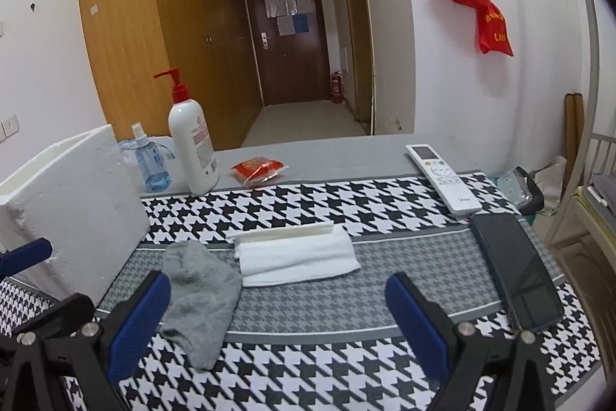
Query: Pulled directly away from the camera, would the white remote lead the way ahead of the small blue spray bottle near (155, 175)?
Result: no
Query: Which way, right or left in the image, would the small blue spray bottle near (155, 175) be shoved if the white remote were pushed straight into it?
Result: left
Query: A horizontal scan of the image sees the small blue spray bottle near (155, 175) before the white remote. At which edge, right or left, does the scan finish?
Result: right
